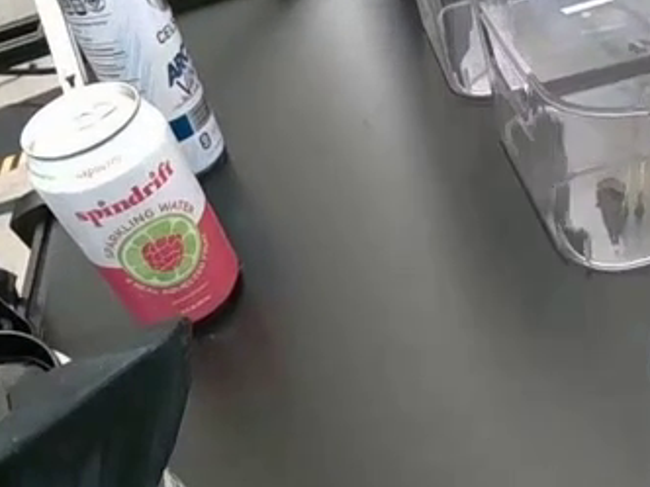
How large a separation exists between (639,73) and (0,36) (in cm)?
65.3

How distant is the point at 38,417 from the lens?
70 mm

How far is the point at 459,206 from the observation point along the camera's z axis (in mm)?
365

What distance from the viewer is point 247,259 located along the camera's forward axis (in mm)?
383

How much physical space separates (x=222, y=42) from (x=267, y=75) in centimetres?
9.5

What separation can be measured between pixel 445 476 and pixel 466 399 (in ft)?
0.118

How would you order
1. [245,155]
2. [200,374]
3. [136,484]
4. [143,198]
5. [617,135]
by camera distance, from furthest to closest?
[245,155]
[200,374]
[143,198]
[617,135]
[136,484]

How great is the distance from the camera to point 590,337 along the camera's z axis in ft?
0.935

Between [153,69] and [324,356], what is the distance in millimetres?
200

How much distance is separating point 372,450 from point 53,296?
0.236m

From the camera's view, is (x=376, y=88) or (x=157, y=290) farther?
(x=376, y=88)

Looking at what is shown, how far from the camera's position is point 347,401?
29.8 centimetres

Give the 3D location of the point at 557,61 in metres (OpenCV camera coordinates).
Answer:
(0.165, -0.129, 0.437)

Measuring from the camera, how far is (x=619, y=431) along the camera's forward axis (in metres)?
0.253

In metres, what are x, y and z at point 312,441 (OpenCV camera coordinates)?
(-0.005, 0.089, 0.289)

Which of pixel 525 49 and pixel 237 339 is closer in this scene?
pixel 237 339

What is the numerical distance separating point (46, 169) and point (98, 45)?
0.401ft

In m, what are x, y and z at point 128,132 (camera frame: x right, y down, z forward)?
(-0.085, -0.048, 0.280)

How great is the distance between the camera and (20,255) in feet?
1.514

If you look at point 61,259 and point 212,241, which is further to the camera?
point 61,259

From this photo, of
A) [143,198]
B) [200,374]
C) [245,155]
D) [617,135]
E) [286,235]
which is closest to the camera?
[617,135]

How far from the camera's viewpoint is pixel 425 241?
1.158ft

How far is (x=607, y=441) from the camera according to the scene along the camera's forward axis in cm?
25.2
